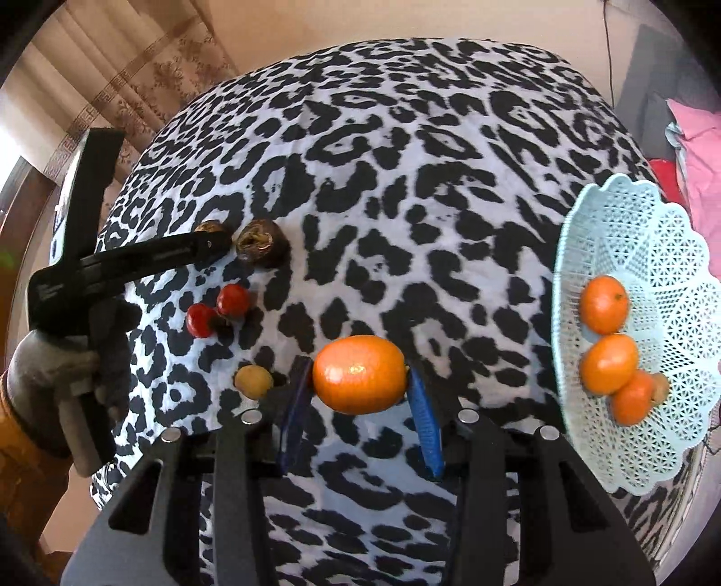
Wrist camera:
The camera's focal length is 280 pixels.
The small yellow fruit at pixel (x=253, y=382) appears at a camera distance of 170 mm.
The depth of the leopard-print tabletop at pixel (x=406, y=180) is 205 mm.
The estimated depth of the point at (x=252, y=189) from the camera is 237 mm.
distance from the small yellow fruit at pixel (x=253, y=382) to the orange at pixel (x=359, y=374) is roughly 103 mm
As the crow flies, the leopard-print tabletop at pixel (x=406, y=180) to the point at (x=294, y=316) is 136 mm.
